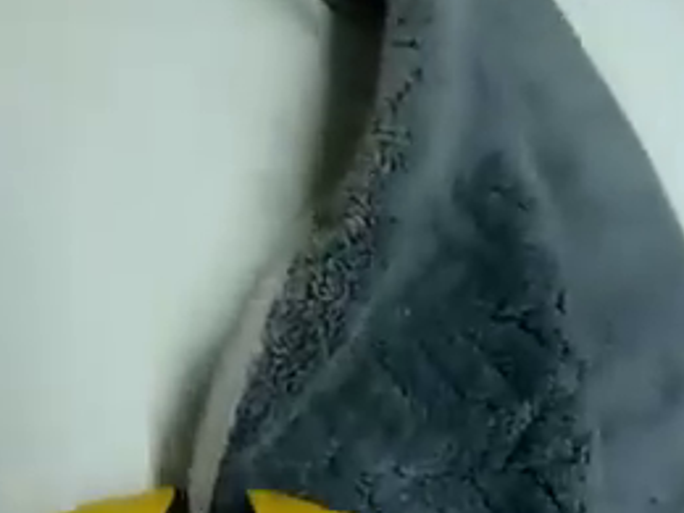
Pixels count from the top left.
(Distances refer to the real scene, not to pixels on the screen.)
- Can you estimate how far the spot at (645,74) is from the spot at (590,90)?
- 13.3 centimeters
- Please tell me whether the spot at (290,377) or the spot at (645,74) is farther from the camera.
- the spot at (645,74)
- what is distance of the spot at (274,109) to the camera
- 20.1 centimeters
- What's the z-distance of the spot at (590,90) from the camera?
- 31.2 centimeters
- Please tell me the depth of the spot at (432,332) as seen from the camera.
- 17.5 centimeters
